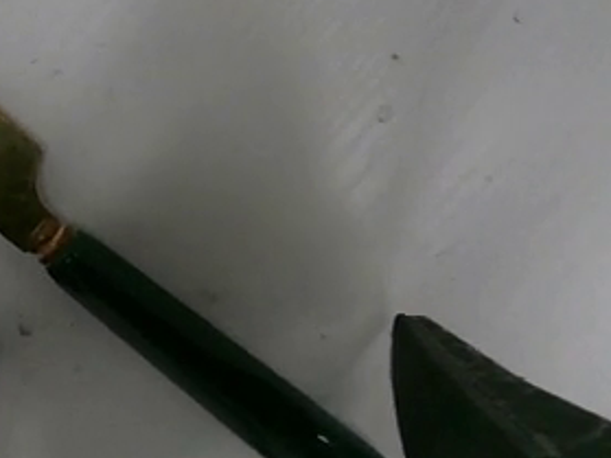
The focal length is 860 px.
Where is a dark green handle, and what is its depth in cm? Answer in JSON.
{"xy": [248, 397], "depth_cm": 15.4}
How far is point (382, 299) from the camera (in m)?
0.157
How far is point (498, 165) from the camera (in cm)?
14.9
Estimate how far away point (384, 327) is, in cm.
15.9
